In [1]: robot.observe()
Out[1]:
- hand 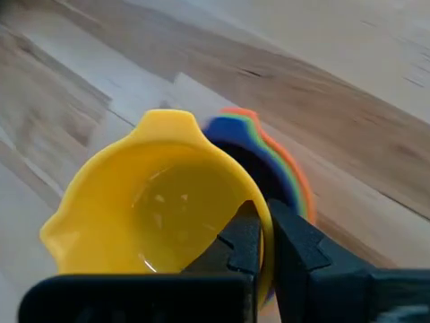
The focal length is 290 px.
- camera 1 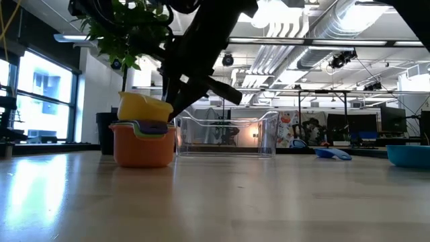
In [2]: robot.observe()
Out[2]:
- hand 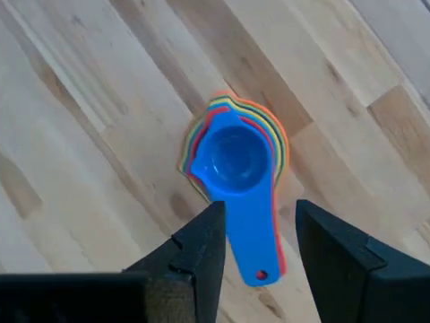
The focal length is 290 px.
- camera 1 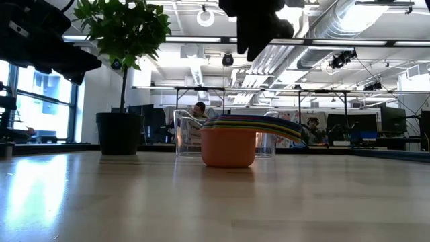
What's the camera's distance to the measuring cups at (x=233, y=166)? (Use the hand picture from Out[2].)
0.214m
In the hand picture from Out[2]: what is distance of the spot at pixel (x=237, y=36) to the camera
0.273m
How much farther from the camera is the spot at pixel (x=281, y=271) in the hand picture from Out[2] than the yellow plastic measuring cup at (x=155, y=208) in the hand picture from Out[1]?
0.095m
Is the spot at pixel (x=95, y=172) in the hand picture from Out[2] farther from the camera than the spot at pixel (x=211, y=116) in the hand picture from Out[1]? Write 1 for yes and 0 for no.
1
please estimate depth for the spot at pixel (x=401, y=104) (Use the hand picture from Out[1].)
0.150m
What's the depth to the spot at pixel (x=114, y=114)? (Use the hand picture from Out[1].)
0.225m
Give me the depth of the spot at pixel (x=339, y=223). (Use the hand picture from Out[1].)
0.158m
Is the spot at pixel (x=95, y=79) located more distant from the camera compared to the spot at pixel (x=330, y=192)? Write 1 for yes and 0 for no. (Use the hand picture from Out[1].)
1
